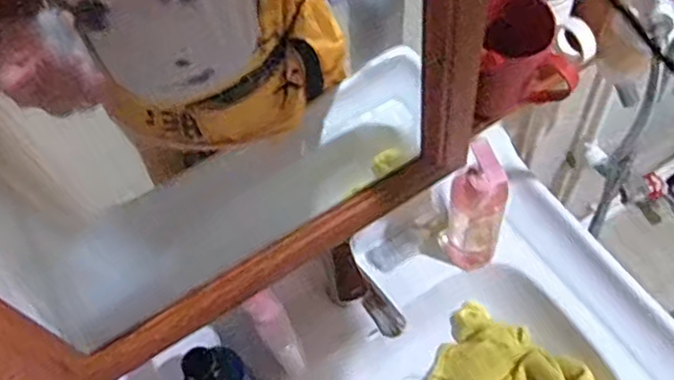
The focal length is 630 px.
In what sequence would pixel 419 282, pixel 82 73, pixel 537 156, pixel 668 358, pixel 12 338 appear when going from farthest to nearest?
pixel 537 156, pixel 419 282, pixel 668 358, pixel 82 73, pixel 12 338

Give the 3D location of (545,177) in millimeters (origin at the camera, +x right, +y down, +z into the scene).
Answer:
(410, -25, 1240)

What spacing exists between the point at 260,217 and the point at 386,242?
24.6 cm

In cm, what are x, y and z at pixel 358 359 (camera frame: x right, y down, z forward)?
(3.1, 24.7, 92.6)

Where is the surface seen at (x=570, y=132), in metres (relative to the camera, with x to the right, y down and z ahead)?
(0.434, -0.106, 1.165)

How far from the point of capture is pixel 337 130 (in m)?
1.020

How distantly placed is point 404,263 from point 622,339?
0.956 feet

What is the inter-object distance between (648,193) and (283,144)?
3.684ft

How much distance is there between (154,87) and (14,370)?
1.493ft

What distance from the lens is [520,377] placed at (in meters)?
0.846

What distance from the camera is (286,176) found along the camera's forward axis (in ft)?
3.399

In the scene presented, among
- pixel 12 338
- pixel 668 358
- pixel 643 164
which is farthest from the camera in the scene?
pixel 643 164

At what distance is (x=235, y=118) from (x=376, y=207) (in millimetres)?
430

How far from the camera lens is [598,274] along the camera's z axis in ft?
2.664

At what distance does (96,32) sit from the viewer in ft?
2.454

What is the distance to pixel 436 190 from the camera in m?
0.877

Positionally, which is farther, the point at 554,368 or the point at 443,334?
the point at 443,334

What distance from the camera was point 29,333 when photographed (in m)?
0.440

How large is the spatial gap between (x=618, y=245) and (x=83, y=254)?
1.369 meters

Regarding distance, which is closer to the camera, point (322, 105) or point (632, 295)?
point (632, 295)

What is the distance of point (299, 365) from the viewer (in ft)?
2.619

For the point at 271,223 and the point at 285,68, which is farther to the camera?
the point at 271,223

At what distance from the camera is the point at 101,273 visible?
88.7 cm
